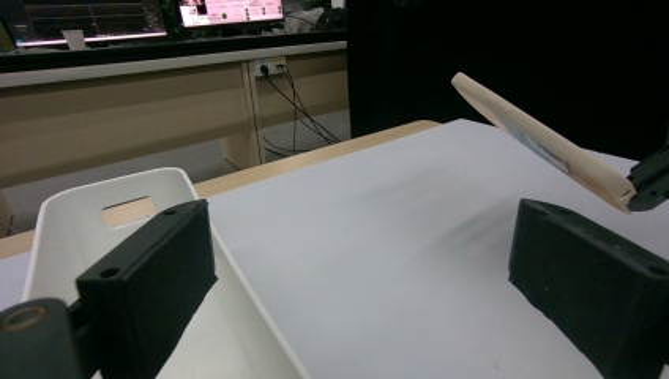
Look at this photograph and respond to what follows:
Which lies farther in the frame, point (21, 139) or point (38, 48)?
point (38, 48)

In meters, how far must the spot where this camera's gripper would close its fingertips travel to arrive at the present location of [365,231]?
0.253

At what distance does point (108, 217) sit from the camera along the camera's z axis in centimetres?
42.8

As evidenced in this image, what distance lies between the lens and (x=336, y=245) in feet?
1.117

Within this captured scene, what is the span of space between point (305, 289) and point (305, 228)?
9.3 cm

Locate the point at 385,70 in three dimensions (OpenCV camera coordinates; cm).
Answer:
(22.8, -50.6, 146.0)

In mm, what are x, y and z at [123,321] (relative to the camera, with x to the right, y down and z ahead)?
(-37, 23, 59)

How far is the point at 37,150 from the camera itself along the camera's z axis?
1300mm

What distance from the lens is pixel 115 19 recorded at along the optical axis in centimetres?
156.0

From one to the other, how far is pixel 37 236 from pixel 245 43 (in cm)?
106.6

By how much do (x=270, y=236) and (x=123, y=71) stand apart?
1.331 meters

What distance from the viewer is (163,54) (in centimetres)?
99.0

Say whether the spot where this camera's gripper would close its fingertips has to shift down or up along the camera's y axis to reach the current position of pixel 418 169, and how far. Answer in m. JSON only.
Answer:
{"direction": "up", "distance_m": 0.034}

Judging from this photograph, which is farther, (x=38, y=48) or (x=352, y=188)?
(x=38, y=48)

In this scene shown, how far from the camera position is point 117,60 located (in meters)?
0.932

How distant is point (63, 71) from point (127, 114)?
251 millimetres

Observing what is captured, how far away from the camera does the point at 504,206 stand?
39.8cm

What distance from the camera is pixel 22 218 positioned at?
172.1 cm

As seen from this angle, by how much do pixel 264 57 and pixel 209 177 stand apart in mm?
819

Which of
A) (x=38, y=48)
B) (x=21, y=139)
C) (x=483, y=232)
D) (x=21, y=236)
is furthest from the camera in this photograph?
(x=38, y=48)

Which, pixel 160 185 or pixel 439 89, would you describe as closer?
pixel 160 185

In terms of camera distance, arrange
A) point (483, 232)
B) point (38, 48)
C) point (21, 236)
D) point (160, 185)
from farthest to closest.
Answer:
point (38, 48) → point (21, 236) → point (483, 232) → point (160, 185)

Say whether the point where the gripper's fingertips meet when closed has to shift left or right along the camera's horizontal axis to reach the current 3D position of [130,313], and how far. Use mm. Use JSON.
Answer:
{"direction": "left", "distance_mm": 47}

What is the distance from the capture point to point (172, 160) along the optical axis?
2322mm

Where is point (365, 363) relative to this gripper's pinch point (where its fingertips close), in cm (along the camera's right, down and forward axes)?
(1.1, 10.9, 11.2)

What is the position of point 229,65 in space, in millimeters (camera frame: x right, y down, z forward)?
(-480, -574, 1588)

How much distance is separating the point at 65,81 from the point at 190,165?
100.0 centimetres
